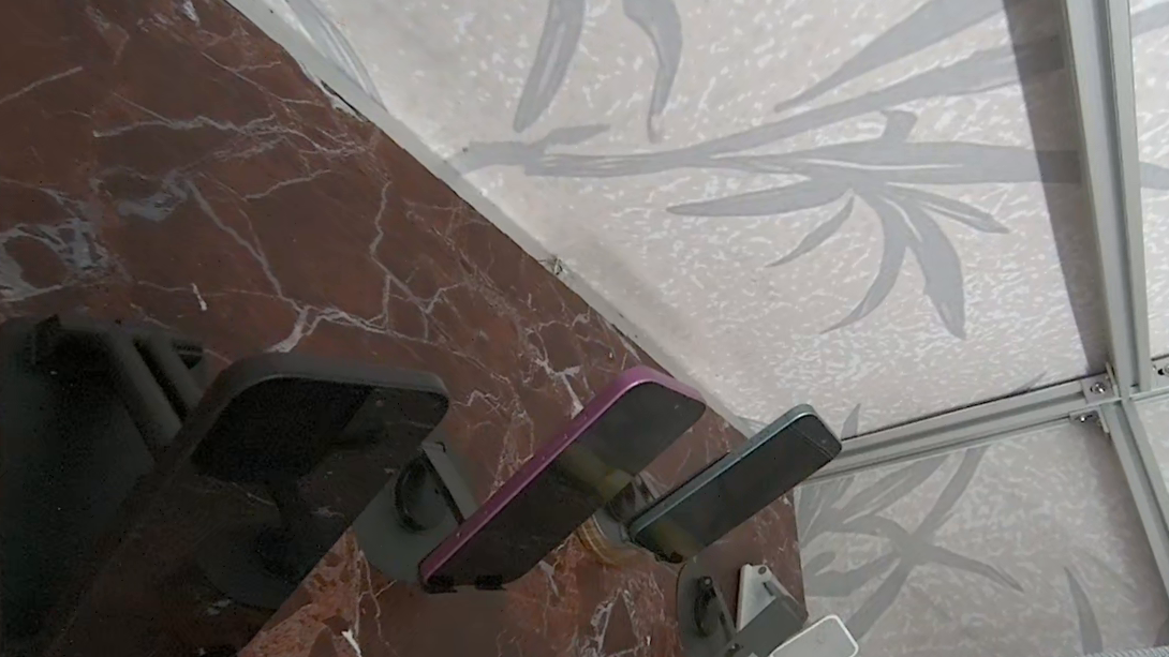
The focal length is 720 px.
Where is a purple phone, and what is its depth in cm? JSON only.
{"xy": [644, 411], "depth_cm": 32.1}
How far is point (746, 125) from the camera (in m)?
0.510
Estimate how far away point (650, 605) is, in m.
0.564
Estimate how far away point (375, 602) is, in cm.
35.6
